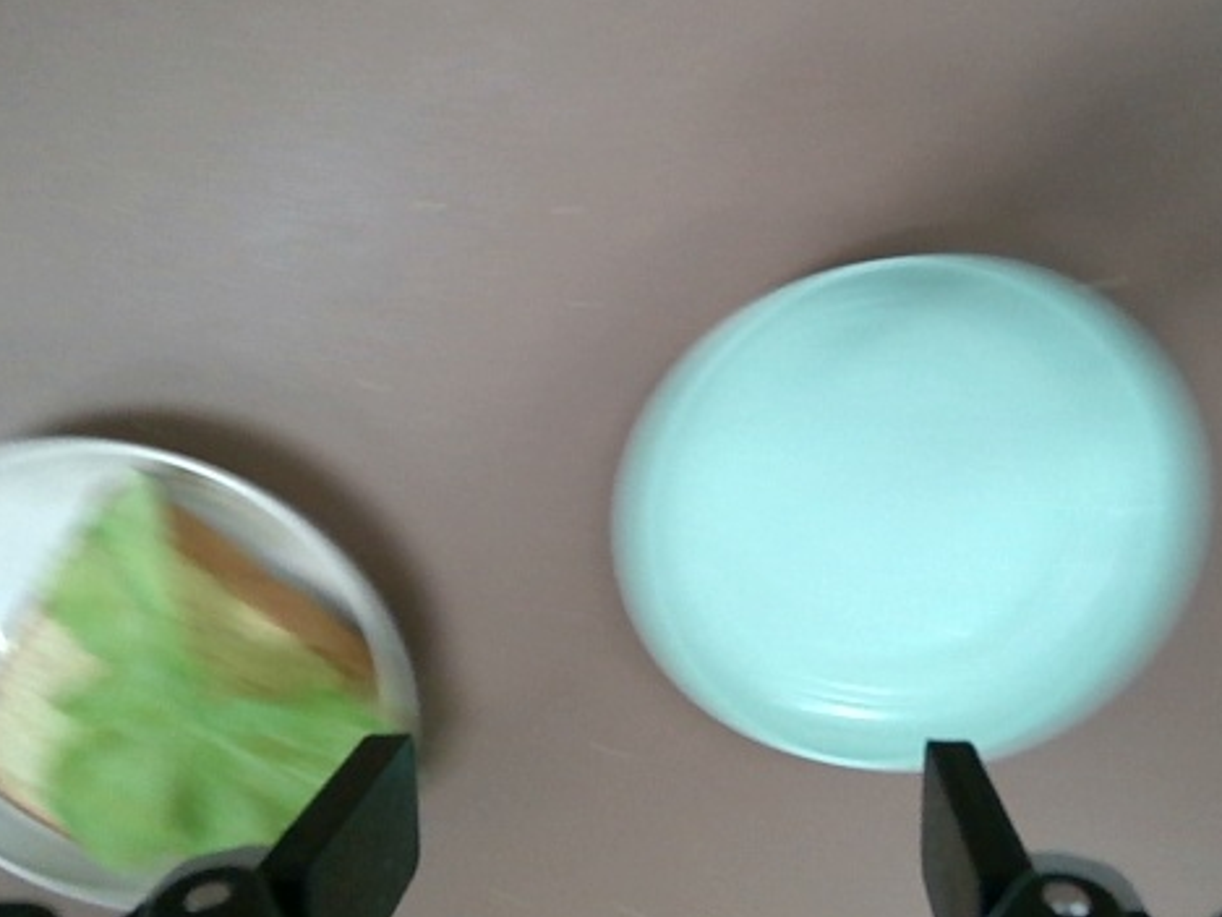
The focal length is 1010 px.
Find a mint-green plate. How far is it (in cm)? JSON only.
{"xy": [909, 518], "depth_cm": 38.4}
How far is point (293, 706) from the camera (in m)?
0.376
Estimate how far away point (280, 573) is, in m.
0.370
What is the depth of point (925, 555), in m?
0.389
